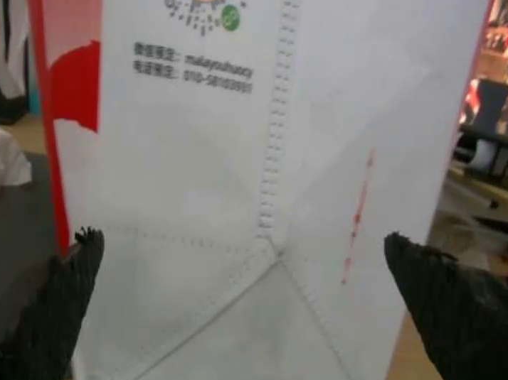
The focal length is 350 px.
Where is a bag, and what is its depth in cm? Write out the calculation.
Position in the image: (245, 200)
Endpoints: (65, 204), (437, 204)
Size in the image = 437 - 65 = 372 px
Real size ≈ 21.5 cm
Depth = focal length * real size / size in the image = 350 * 21.5 / 372 = 20.2 cm
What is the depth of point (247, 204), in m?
0.188
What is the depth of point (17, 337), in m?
0.079
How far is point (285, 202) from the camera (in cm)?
18.9
